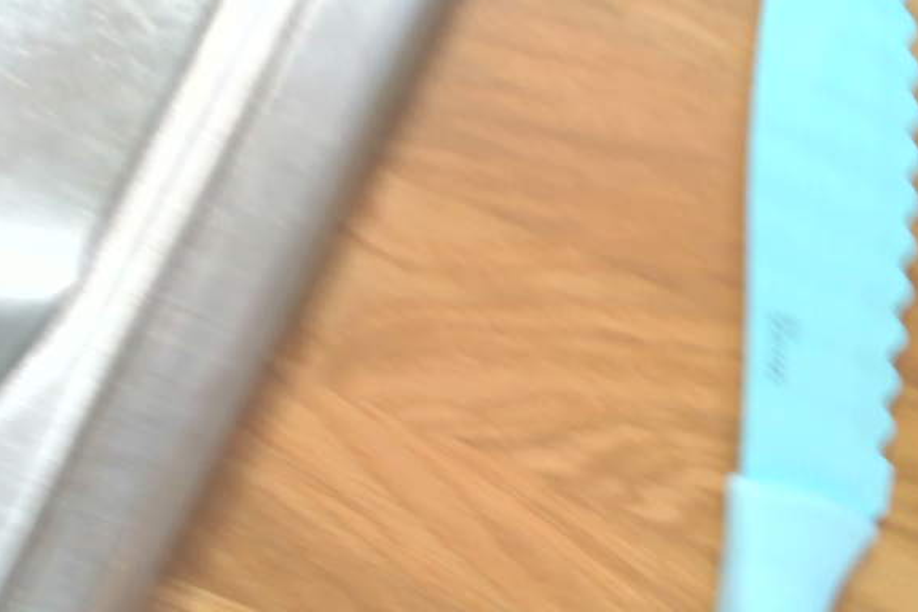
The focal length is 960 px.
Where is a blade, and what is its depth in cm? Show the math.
Pixel: (829, 246)
Opposite edges: (750, 178), (912, 184)
Size in pixels = √((912 − 750)² + (184 − 178)²) = 162 px
Physical size ≈ 3.5 cm
Depth = focal length × physical size / size in pixels = 960 × 3.5 / 162 = 20.7 cm
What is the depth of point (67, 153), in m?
0.20
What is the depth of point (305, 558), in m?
0.20
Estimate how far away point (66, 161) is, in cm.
19.9
